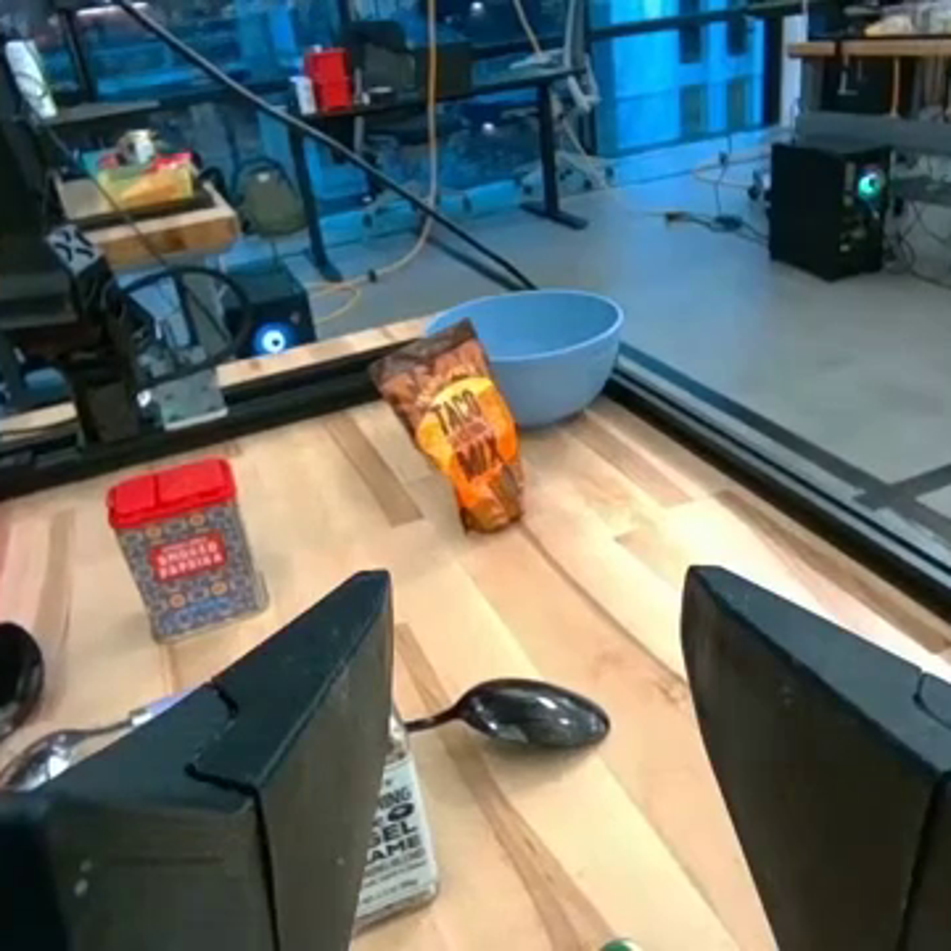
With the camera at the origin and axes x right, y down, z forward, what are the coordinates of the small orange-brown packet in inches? (-0.9, -2.0, 20.1)
